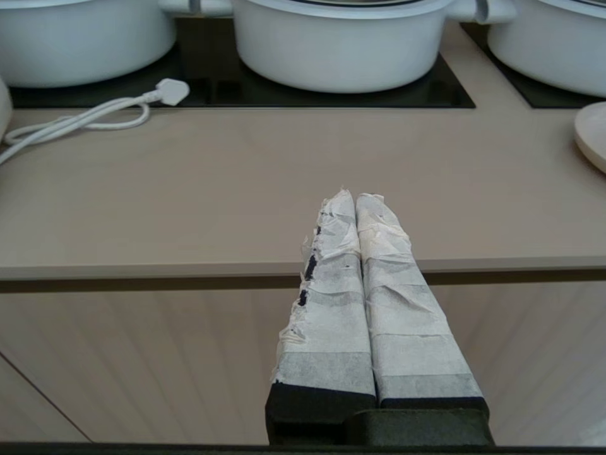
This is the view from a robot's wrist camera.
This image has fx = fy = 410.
Query: Would the point at <89, 90> be more than 110 centimeters from the camera in this shot?
[A] No
[B] Yes
Result: [A]
Query: The point at <347, 150>: less than 35 centimeters from camera?
[A] Yes
[B] No
Result: [B]
Query: distance from camera to the point at <551, 436>?
[A] 38 centimeters
[B] 11 centimeters
[C] 21 centimeters
[D] 70 centimeters
Result: [D]
Query: Depth of the point at <261, 54> from the viewer?
[A] 32 centimeters
[B] 58 centimeters
Result: [B]
Query: Estimate depth: the point at <137, 100>.
[A] 489 centimeters
[B] 110 centimeters
[C] 232 centimeters
[D] 53 centimeters
Result: [D]
Query: What's the distance to the point at <343, 51> from the camera position?
[A] 98 centimeters
[B] 52 centimeters
Result: [B]
